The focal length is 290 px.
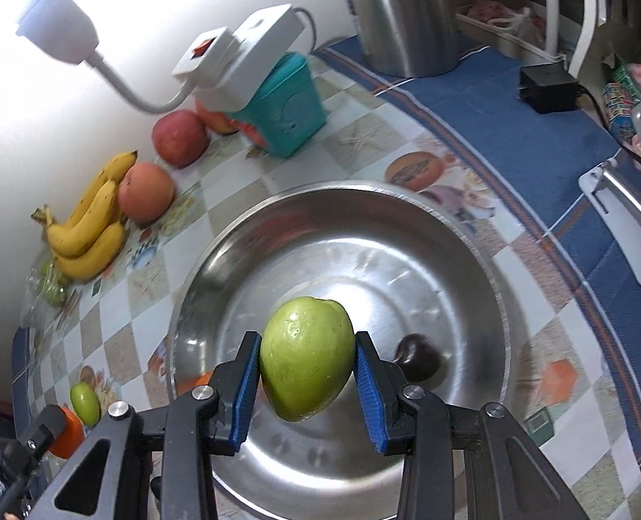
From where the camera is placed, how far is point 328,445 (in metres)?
0.159

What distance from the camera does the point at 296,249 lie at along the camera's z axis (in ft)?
0.721

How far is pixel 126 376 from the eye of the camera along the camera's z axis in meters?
0.231

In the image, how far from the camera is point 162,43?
0.253 metres

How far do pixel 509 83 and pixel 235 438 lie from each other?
387 millimetres

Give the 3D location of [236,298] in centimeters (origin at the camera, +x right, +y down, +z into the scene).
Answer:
(-6.7, 3.1, 21.9)

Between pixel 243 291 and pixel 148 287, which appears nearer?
pixel 243 291

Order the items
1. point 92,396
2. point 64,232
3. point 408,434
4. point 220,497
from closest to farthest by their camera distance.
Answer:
point 408,434 → point 220,497 → point 92,396 → point 64,232

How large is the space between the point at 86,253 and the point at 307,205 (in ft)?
1.064

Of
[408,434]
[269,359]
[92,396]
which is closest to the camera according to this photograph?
[408,434]

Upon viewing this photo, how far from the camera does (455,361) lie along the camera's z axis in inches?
6.05

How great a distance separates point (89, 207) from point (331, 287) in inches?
12.78

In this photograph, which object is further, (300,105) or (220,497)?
(300,105)

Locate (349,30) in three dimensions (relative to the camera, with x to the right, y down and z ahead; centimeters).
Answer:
(5.3, -37.1, 34.5)

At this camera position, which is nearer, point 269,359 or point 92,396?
point 269,359

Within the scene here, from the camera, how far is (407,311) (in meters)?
0.179

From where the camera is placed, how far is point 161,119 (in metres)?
0.295

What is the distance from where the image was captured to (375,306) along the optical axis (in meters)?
0.188

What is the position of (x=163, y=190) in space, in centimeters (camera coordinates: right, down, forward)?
(-18.0, -8.2, 28.4)

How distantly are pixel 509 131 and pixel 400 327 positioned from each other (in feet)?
0.688

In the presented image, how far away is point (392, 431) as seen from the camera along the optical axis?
0.206ft

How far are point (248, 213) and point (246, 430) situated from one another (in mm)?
167

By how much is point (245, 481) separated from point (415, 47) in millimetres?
427
